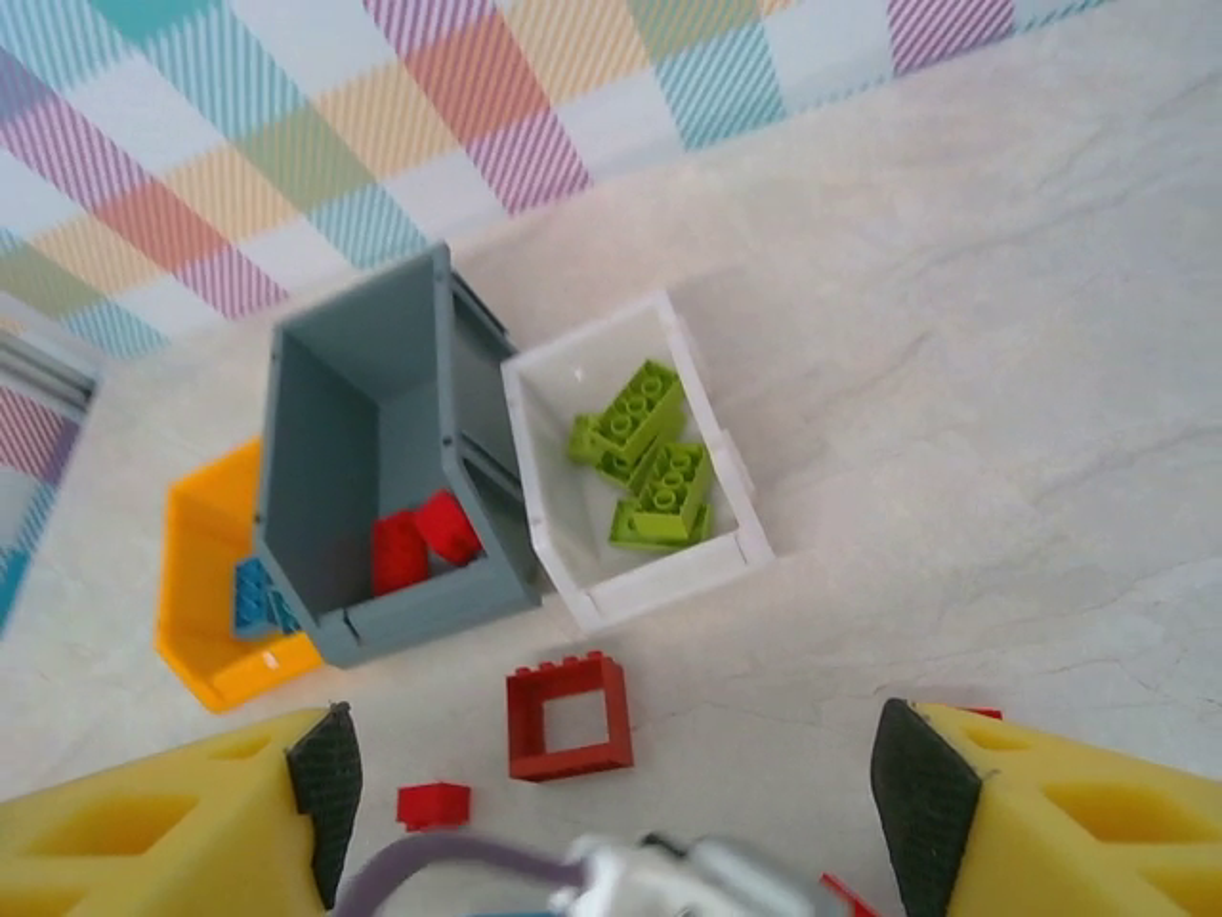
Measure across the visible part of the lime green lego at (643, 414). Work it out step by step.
True span ≈ 3.6 cm
Opposite edges: (619, 395), (661, 429)
Apparent span = √((661 - 619)² + (429 - 395)²) = 54 px
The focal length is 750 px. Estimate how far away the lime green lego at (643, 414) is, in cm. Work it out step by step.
Depth = focal length · true span / apparent span = 750 · 3.6 / 54 = 50.0 cm
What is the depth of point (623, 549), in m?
0.49
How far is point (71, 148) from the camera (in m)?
0.63
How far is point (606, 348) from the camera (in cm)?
49.1
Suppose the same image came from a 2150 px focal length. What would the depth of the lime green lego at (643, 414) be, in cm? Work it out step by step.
Depth = focal length · true span / apparent span = 2150 · 3.6 / 54 = 143.3 cm
